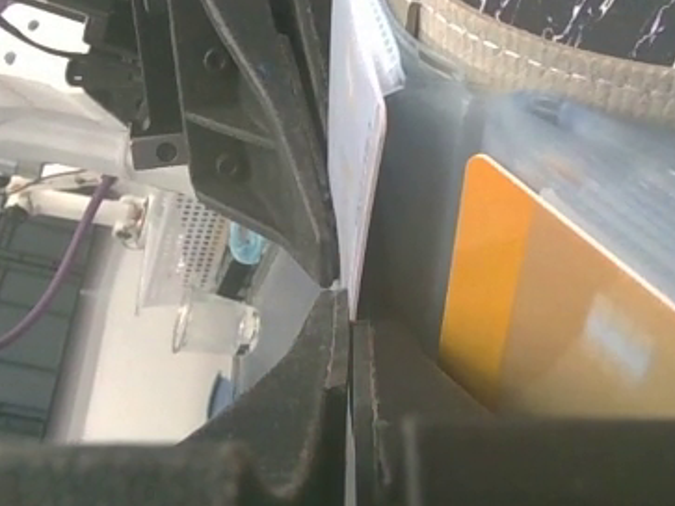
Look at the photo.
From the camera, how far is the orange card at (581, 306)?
Close to 0.091 metres.
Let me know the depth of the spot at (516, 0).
0.562 metres, roughly.
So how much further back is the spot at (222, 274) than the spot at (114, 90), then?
The spot at (222, 274) is farther by 0.836 metres.
